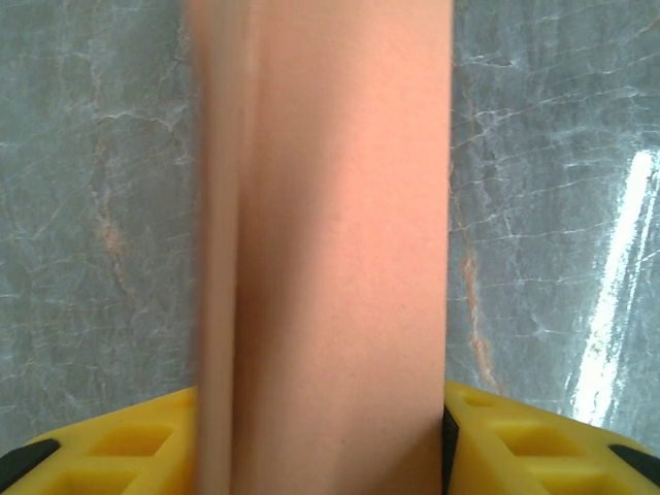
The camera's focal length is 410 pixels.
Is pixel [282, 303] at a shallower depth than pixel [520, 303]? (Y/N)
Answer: Y
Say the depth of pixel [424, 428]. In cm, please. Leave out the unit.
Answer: 7.1
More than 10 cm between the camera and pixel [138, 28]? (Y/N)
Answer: Y
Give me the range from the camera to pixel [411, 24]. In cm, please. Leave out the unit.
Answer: 7.0
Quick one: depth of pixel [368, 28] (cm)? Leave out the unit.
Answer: 6.9
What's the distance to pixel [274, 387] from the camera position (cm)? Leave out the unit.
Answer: 6.6
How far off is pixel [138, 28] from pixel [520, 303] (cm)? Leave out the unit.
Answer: 22.0
